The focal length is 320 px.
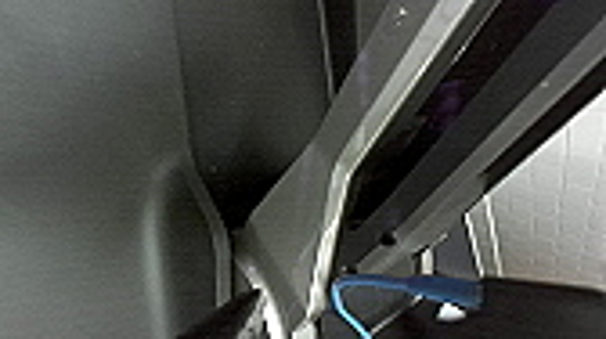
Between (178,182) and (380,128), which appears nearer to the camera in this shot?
(380,128)

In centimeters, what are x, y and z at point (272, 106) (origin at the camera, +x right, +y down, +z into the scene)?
(-2.6, -7.1, 31.8)

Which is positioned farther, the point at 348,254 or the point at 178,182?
the point at 178,182

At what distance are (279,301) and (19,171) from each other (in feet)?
0.55

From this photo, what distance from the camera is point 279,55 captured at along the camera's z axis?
0.32 meters

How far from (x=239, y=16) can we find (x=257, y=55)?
0.04 meters

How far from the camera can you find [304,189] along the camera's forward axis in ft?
0.63

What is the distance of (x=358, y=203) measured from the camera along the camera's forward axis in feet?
0.62

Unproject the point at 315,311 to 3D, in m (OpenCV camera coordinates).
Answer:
(0.010, 0.080, 0.193)

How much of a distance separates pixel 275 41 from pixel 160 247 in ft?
0.72

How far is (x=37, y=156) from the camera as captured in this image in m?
0.18

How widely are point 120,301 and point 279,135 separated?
0.636ft

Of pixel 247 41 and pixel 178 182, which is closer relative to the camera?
pixel 178 182

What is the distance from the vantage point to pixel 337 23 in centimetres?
35.0

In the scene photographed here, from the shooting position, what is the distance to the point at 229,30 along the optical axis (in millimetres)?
285

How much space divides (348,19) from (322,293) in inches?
11.17

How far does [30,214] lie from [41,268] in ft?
0.11

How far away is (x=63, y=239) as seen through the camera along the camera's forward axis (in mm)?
194

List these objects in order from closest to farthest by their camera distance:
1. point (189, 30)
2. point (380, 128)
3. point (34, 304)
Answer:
point (380, 128) < point (34, 304) < point (189, 30)

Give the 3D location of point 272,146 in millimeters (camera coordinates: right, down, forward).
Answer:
(-26, -32, 319)

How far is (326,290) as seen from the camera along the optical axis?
0.19m

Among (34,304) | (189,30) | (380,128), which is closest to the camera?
(380,128)

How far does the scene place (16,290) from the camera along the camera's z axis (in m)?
0.18
